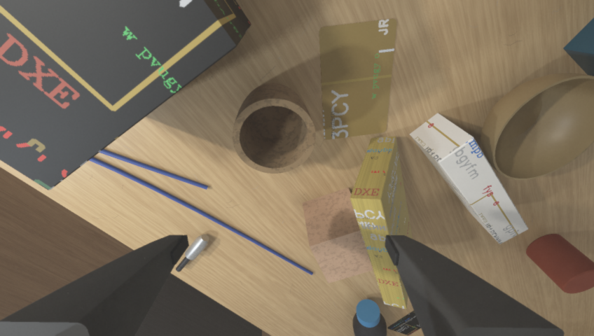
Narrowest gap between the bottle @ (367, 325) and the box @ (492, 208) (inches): 6.5
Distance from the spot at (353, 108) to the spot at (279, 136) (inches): 2.5
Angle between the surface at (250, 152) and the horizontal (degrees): 89
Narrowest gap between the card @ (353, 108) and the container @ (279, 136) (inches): 0.6
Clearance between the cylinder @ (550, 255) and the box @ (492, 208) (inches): 4.6
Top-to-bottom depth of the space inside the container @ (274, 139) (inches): 1.6
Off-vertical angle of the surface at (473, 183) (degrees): 90
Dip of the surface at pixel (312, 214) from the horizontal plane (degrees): 90
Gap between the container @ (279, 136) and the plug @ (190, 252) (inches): 4.8
